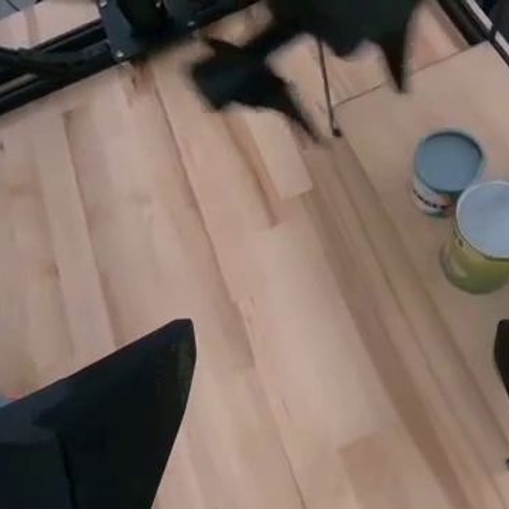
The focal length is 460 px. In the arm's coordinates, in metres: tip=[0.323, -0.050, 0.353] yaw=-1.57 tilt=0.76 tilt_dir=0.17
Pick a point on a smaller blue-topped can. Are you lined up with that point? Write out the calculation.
Smaller blue-topped can: pixel (447, 167)
Spot straight below the gripper: (379, 422)
Offset right in the picture ~ 0.072 m
Offset up in the picture ~ 0.211 m
Picture right, in the arm's axes = (cos(yaw), sin(yaw)) = (cos(-1.57), sin(-1.57)) = (0.001, -1.000)
Picture up, in the arm's axes = (-sin(yaw), cos(yaw)) = (1.000, 0.001)
Move = offset right * picture right + offset up * picture up = 0.072 * (0.001, -1.000) + 0.211 * (1.000, 0.001) = (0.211, -0.072) m
Goal = tip + move = (0.323, -0.050) + (0.211, -0.072) = (0.534, -0.122) m
Length of the move = sqrt(0.211**2 + (-0.072)**2) = 0.223 m
Lined up (within 0.02 m)? 0.223 >= 0.02, so no
